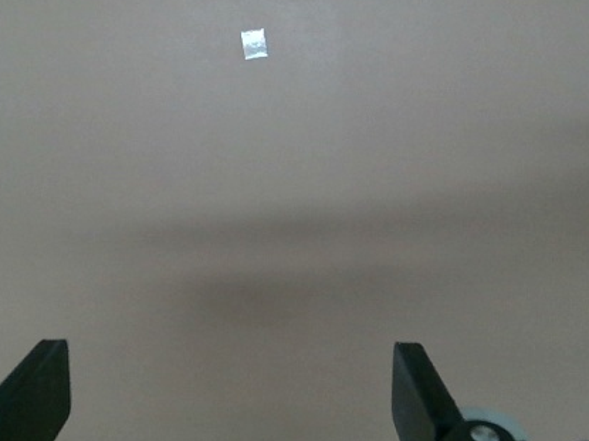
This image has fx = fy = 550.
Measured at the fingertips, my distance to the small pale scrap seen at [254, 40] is 44.8 centimeters.
